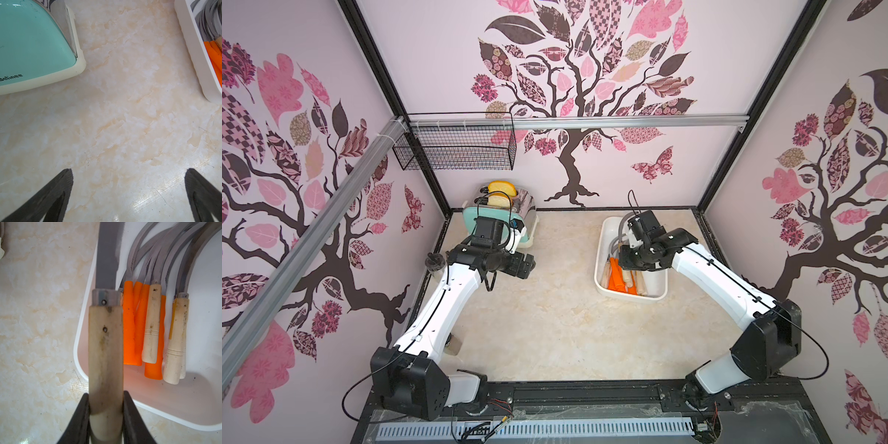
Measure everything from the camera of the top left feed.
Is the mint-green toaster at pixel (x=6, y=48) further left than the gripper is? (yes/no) yes
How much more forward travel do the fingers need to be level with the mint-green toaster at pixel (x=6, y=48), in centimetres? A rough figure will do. 14 cm
